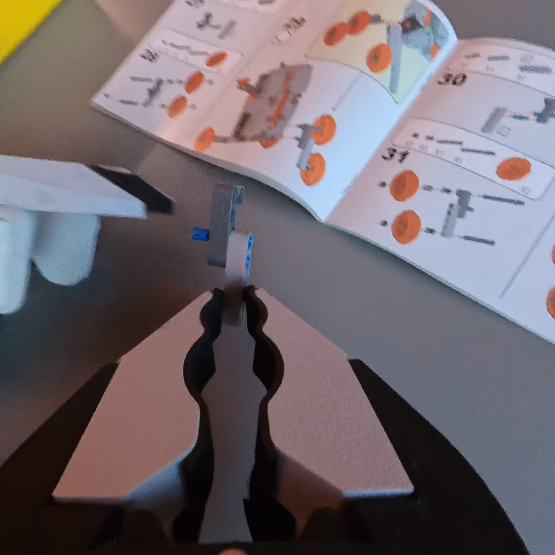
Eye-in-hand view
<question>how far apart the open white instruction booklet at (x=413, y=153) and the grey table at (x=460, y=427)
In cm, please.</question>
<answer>roughly 12.8 cm</answer>
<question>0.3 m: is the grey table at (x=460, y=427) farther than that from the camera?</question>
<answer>no</answer>
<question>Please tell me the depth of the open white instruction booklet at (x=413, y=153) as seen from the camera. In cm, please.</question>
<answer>roughly 19.2 cm</answer>
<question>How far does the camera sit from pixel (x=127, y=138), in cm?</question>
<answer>roughly 23.1 cm</answer>
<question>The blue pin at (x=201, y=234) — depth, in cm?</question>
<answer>roughly 14.2 cm</answer>
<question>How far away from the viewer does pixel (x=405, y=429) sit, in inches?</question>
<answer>roughly 3.0 in</answer>
